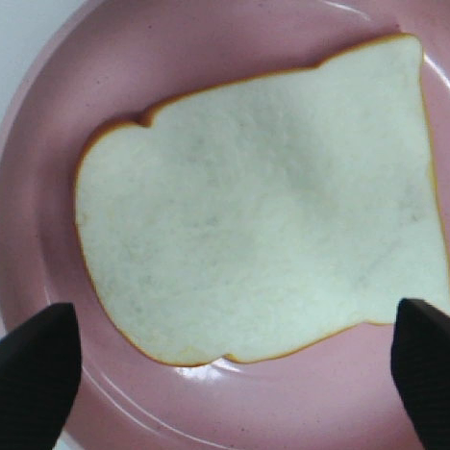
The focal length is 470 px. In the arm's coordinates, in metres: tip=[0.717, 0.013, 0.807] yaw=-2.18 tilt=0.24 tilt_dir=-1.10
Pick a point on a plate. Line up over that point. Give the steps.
Plate: pixel (324, 403)
Spot straight below the gripper: (217, 278)
Error right in the picture ≈ 0.049 m
Error up in the picture ≈ -0.061 m
Picture right, in the arm's axes = (cos(yaw), sin(yaw)) = (cos(-2.18), sin(-2.18)) = (-0.572, -0.820)
Picture up, in the arm's axes = (-sin(yaw), cos(yaw)) = (0.820, -0.572)
Move = error right × picture right + error up × picture up = 0.049 × (-0.572, -0.820) + (-0.061) × (0.820, -0.572) = (-0.078, -0.005) m
Goal = tip + move = (0.717, 0.013) + (-0.078, -0.005) = (0.639, 0.008) m
Length of the move = √((-0.078)² + (-0.005)²) = 0.078 m
Lined up before the move (within 0.02 m)? 0.078 ≥ 0.02, so no
